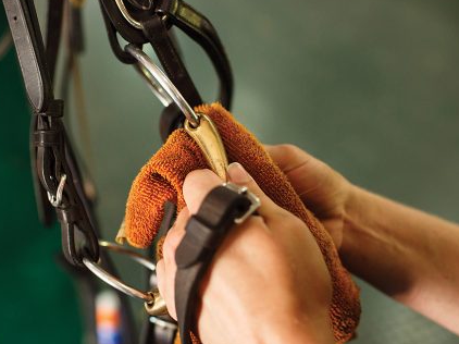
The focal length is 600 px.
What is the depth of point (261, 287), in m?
0.317
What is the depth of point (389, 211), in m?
0.499
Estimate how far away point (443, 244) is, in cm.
48.0
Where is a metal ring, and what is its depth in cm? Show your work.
Pixel: (161, 84)
Edge pixels: (127, 44), (198, 125)
Apparent size = √((198 − 127)² + (125 − 44)²) = 108 px
Physical size ≈ 6.5 cm
Depth = focal length × physical size ÷ apparent size = 600 × 6.5 ÷ 108 = 36.1 cm
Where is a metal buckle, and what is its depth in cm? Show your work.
Pixel: (249, 196)
Edge pixels: (234, 183), (250, 215)
Apparent size = √((250 − 234)² + (215 − 183)²) = 36 px
Physical size ≈ 1.9 cm
Depth = focal length × physical size ÷ apparent size = 600 × 1.9 ÷ 36 = 31.7 cm
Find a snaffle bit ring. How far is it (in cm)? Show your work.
Pixel: (121, 285)
Edge pixels: (98, 243), (166, 312)
Apparent size = √((166 − 98)² + (312 − 243)²) = 97 px
Physical size ≈ 6.4 cm
Depth = focal length × physical size ÷ apparent size = 600 × 6.4 ÷ 97 = 39.6 cm
